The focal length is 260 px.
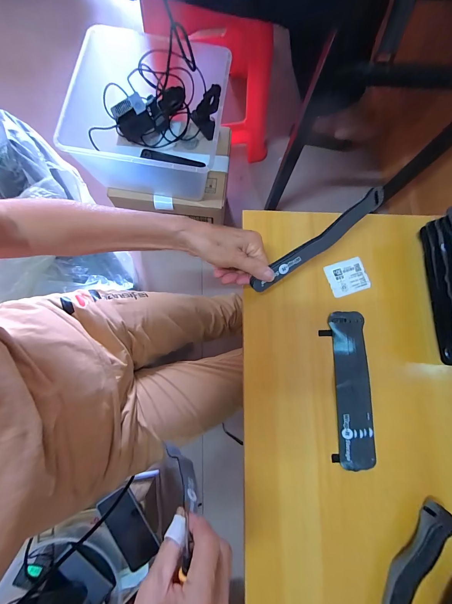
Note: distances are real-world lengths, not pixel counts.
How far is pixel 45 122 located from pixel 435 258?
6.382 ft

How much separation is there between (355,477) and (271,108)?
3.837ft

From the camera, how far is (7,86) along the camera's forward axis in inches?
53.22

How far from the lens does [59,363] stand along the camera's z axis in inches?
13.33

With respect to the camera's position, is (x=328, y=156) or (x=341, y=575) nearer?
(x=341, y=575)

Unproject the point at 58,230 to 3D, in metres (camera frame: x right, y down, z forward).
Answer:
(-0.187, -0.080, 0.290)

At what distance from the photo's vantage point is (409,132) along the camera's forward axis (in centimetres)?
90.1

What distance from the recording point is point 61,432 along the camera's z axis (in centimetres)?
31.0

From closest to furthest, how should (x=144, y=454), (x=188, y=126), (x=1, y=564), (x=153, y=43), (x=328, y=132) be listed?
(x=1, y=564) → (x=144, y=454) → (x=153, y=43) → (x=188, y=126) → (x=328, y=132)

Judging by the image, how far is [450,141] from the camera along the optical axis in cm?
61.9

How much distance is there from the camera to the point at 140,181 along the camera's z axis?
0.576m

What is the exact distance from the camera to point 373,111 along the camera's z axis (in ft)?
2.821

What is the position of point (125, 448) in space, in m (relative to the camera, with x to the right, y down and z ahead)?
(-0.153, 0.224, 0.396)

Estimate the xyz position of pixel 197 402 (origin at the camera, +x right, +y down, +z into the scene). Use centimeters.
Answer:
(-5.0, 17.7, 45.6)

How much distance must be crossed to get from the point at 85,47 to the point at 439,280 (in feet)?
2.602

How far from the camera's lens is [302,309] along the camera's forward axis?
1.205 ft

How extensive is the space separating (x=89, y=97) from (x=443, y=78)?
0.741 m

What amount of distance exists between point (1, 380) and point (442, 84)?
835 millimetres

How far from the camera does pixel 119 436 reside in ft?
1.285

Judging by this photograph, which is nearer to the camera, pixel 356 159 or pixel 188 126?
pixel 188 126

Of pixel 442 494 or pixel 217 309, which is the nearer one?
pixel 442 494

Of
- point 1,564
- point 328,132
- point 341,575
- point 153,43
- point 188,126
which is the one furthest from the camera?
point 328,132

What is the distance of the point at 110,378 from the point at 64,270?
50.6cm
